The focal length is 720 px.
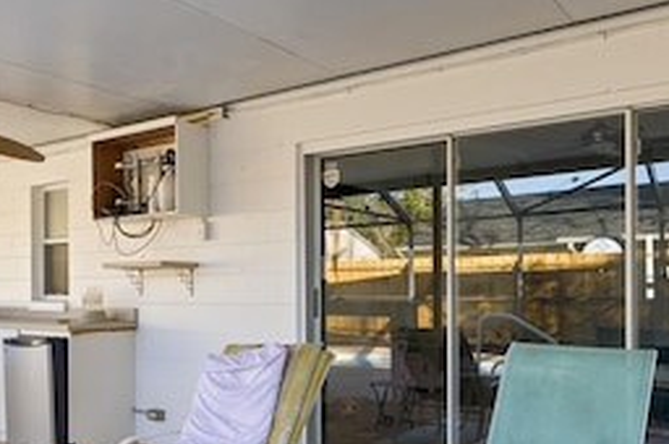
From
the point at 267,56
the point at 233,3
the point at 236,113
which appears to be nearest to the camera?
the point at 233,3

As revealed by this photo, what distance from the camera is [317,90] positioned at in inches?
189

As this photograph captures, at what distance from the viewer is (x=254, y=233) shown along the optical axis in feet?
16.3

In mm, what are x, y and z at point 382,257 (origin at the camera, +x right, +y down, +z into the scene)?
(269, 240, 4647)

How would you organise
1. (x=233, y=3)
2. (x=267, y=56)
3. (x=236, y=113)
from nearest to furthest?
(x=233, y=3) < (x=267, y=56) < (x=236, y=113)

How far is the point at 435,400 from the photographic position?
4.39 meters

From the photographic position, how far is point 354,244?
4.77 m

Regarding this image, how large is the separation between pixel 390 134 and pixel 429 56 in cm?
49

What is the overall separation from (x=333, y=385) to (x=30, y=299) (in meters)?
3.17

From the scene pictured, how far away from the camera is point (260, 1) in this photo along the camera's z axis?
350 centimetres

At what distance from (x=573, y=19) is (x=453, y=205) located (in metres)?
1.11

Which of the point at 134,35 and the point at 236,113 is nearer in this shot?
the point at 134,35

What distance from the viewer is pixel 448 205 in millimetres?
4407

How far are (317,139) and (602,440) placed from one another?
2696 millimetres

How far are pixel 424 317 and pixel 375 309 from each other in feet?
1.13

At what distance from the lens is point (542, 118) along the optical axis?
4.15 m

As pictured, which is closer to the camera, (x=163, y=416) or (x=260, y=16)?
(x=260, y=16)

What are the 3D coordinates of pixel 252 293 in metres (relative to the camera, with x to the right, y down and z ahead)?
(-0.59, 0.51, 4.92)

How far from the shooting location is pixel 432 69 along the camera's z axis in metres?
4.43

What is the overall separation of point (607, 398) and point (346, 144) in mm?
2422

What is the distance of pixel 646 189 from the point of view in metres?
3.92

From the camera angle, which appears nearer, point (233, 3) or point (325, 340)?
point (233, 3)

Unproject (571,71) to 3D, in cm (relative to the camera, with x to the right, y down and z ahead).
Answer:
(117, -75, 408)
